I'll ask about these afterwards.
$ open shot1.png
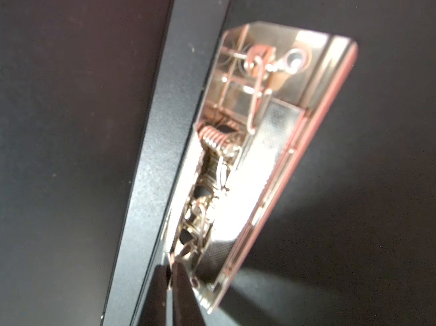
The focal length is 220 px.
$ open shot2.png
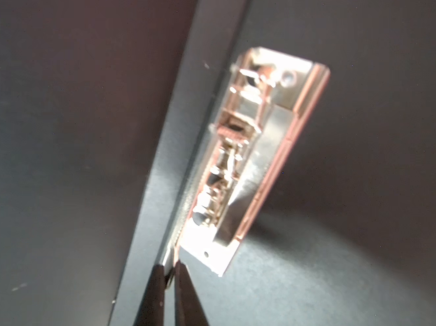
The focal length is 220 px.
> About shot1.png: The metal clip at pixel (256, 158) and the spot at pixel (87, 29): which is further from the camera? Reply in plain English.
The more distant is the metal clip at pixel (256, 158).
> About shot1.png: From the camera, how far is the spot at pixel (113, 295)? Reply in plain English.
Around 0.129 m.
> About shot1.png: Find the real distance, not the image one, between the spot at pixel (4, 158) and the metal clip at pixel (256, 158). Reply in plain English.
0.082 m or so.
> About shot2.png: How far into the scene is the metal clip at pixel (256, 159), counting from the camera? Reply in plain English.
About 0.099 m from the camera.
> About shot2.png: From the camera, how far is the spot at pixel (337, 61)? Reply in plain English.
Looks like 0.084 m.
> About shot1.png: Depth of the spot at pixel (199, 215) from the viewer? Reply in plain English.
It's roughly 0.091 m from the lens.
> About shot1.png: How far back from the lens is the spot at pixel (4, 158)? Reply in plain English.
0.057 m from the camera.
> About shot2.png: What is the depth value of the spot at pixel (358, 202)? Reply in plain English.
Depth: 0.095 m.
